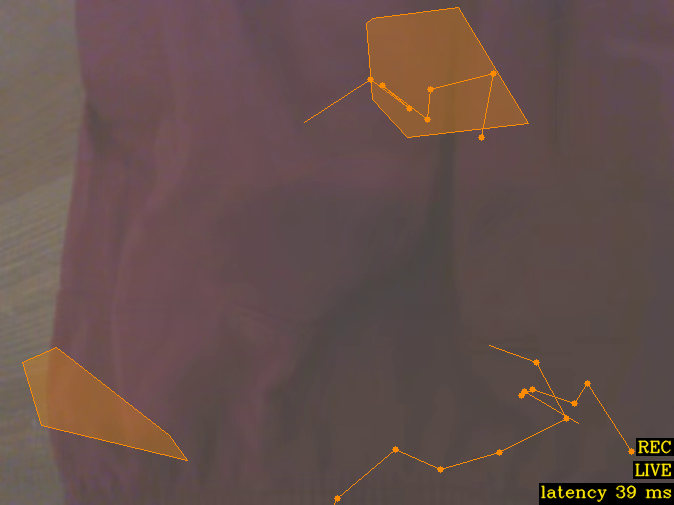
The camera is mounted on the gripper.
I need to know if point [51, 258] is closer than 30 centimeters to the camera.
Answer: yes
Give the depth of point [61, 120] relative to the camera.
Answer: 24.7 centimeters
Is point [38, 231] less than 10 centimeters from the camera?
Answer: no
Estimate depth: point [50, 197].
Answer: 25.2 centimeters
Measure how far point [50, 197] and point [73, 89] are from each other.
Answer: 4.2 centimeters
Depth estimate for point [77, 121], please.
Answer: 24.2 centimeters
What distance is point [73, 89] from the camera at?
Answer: 24.3 centimeters
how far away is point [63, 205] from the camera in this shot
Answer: 24.8 centimeters
